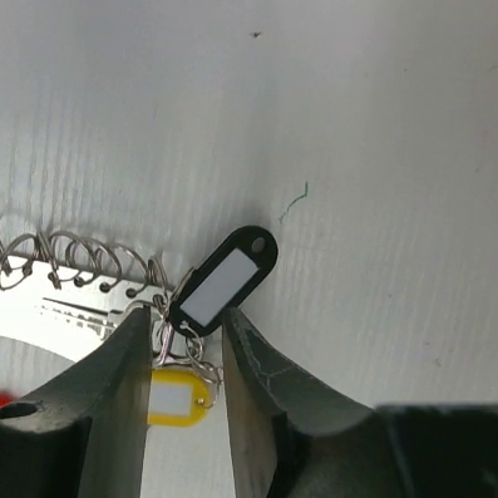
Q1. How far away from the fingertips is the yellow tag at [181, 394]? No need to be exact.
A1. ~53 mm

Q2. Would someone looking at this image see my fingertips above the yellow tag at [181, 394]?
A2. yes

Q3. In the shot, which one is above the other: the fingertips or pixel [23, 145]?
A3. pixel [23, 145]

